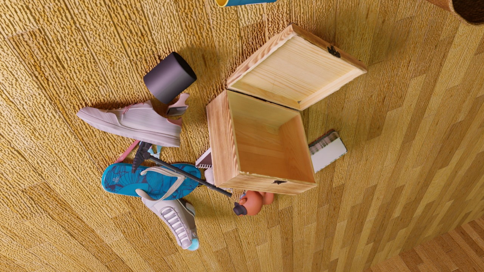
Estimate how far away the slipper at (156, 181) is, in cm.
96.3
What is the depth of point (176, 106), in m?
0.81
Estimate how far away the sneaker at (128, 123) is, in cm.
80.1
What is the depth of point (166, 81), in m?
0.74
